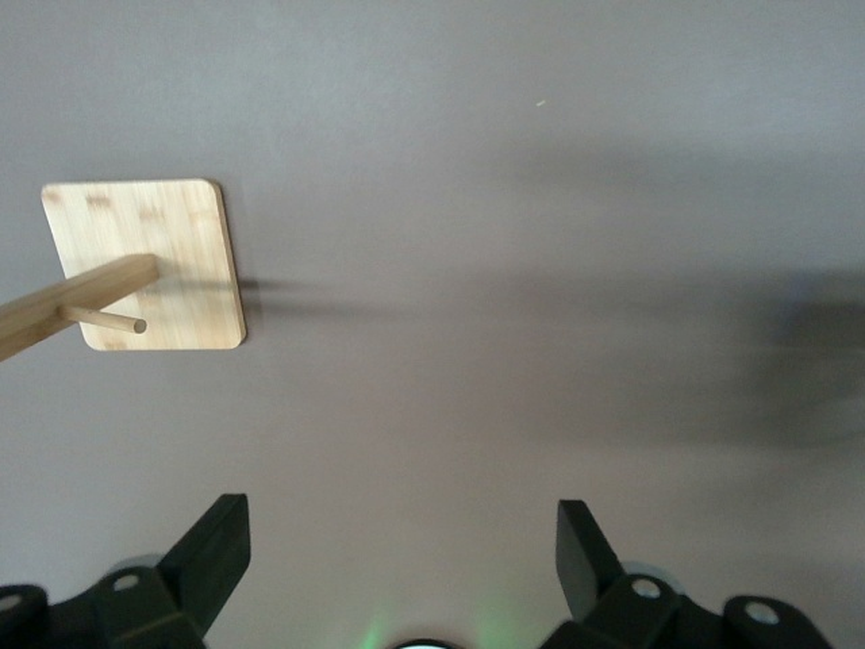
To turn away from the wooden stick at column 31, row 318, should the wrist camera pan right or left? Answer: right
If the image were rotated a full 360 degrees, which side would the wooden board at column 172, row 219 be on, right or left? Answer: left
If the image were rotated a full 360 degrees, which side would the wooden stick at column 31, row 318 be on, right or left? Answer: left
